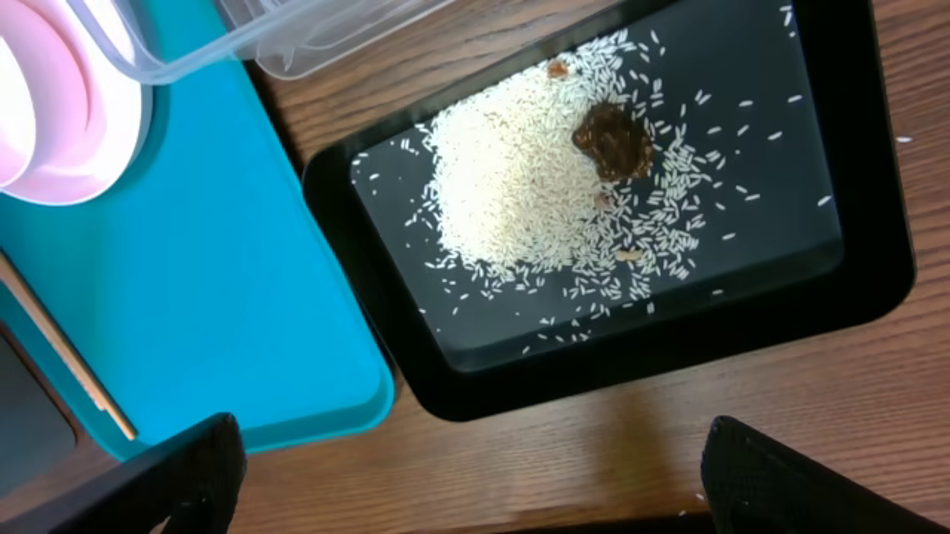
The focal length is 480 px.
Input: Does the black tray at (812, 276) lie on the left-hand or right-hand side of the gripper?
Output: right
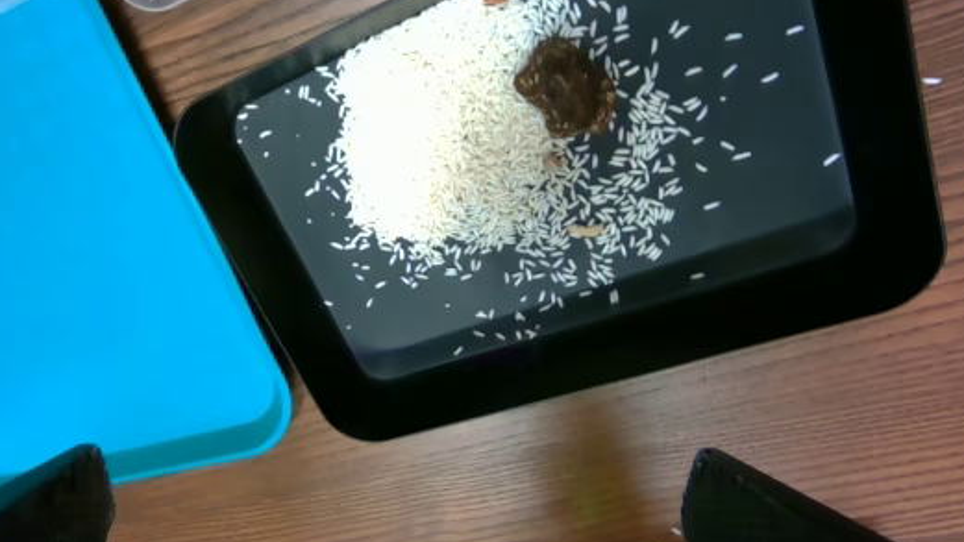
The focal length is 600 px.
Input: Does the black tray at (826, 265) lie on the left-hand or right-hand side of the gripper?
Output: right
